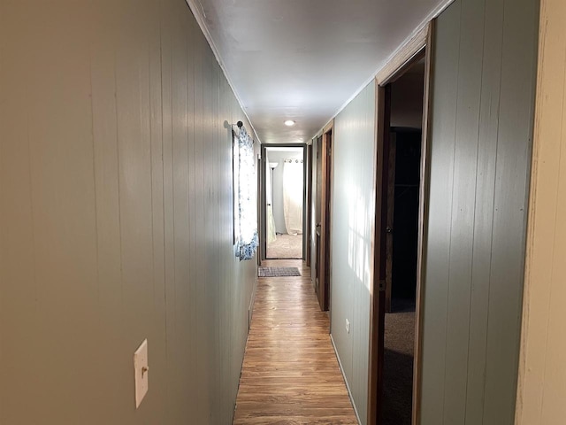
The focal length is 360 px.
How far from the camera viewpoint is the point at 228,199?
2.21 meters

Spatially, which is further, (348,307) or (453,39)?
(348,307)

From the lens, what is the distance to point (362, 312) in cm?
241

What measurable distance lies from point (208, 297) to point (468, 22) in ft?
4.51

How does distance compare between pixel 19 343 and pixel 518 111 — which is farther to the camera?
pixel 518 111

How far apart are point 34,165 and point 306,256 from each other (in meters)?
6.40

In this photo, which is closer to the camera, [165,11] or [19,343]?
[19,343]

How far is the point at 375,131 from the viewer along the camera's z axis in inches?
82.7

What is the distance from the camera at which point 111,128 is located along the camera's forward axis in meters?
0.64

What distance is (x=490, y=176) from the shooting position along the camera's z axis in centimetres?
96

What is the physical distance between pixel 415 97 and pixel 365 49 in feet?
4.59

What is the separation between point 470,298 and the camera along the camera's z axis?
3.44 feet

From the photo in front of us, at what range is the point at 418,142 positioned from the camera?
15.1 feet

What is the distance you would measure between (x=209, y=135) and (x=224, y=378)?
1334 mm

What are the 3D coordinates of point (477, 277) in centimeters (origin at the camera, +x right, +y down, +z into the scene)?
(54, 18, 101)

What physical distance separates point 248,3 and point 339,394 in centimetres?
265

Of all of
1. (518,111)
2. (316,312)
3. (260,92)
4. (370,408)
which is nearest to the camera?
(518,111)

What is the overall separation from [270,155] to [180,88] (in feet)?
30.1

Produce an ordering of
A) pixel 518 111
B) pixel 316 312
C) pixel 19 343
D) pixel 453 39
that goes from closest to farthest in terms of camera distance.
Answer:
pixel 19 343 < pixel 518 111 < pixel 453 39 < pixel 316 312

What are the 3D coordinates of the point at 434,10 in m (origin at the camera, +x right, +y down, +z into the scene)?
(0.53, -0.71, 1.27)

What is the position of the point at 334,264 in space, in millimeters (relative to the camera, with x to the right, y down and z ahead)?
(516, 516, 3607)

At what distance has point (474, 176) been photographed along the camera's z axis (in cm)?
104

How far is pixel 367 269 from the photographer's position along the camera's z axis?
2.27 meters
